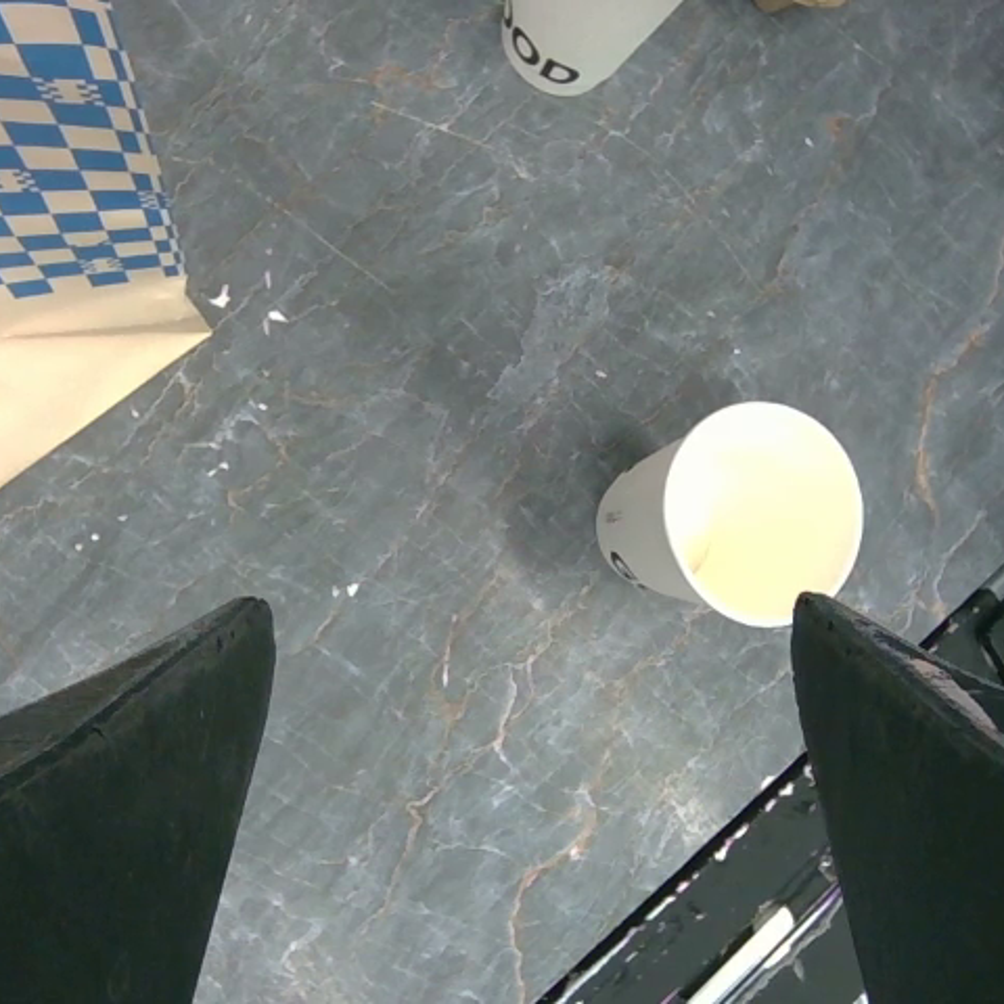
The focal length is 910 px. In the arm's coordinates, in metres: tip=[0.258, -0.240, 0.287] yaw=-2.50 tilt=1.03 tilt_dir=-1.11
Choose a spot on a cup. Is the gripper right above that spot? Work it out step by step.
Cup: pixel (758, 513)
Going straight down, the gripper lands at: (359, 618)
Offset right in the image ≈ 0.173 m
Offset up in the image ≈ 0.046 m
Image right, in the arm's axes = (cos(yaw), sin(yaw)) = (cos(-2.50), sin(-2.50)) = (-0.801, -0.598)
Image up, in the arm's axes = (-sin(yaw), cos(yaw)) = (0.598, -0.801)
Move = offset right * image right + offset up * image up = 0.173 * (-0.801, -0.598) + 0.046 * (0.598, -0.801) = (-0.111, -0.140) m
Goal = tip + move = (0.258, -0.240) + (-0.111, -0.140) = (0.147, -0.380) m
Distance to move = sqrt((-0.111)^2 + (-0.140)^2) = 0.179 m
Lined up (within 0.02 m)? 0.179 >= 0.02, so no
